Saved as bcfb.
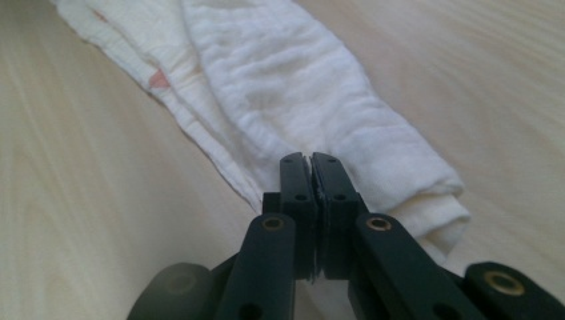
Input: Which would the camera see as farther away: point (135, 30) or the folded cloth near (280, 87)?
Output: Farther: point (135, 30)
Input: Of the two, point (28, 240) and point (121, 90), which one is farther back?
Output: The more distant is point (121, 90).
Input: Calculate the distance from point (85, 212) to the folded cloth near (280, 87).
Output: I'd say 11.0 cm.
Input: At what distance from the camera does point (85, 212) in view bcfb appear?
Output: 13.7 cm or so.
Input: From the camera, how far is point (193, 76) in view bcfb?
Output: Somewhere near 15.5 cm.
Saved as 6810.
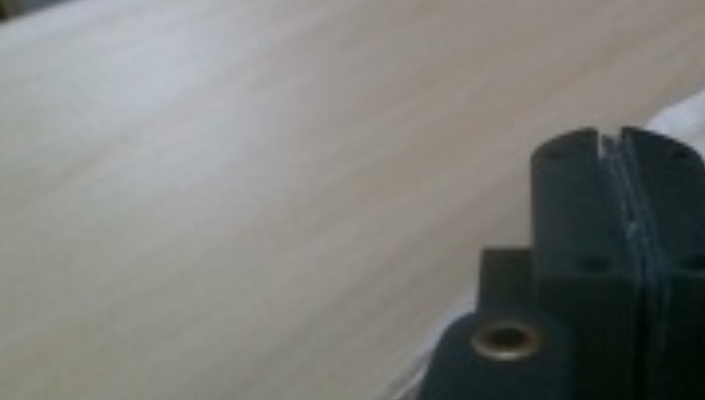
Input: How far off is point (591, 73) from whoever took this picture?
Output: I'd say 38.7 cm.
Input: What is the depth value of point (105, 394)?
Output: Approximately 28.8 cm.
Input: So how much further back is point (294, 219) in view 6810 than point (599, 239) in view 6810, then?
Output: Depth difference is 24.9 cm.
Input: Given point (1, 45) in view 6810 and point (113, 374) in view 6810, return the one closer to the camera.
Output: Looks like point (113, 374) in view 6810.
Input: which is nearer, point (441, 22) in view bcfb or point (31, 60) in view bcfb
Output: Point (441, 22) in view bcfb is closer.
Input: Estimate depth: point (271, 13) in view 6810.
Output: Depth: 42.7 cm.
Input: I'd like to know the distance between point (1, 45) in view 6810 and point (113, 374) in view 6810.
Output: It's about 19.2 cm.
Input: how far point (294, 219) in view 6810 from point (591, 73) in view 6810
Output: 15.7 cm
